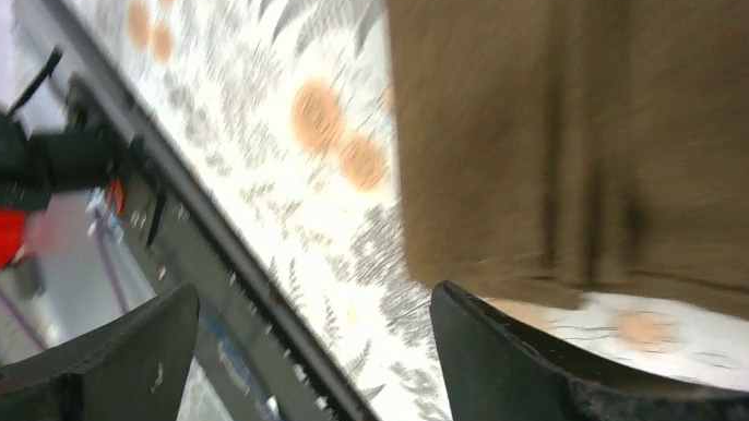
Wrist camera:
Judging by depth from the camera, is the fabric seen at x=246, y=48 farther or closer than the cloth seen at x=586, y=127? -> farther
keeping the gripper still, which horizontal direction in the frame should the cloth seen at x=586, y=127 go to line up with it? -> left
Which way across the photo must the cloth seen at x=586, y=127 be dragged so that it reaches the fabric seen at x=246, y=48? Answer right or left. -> left
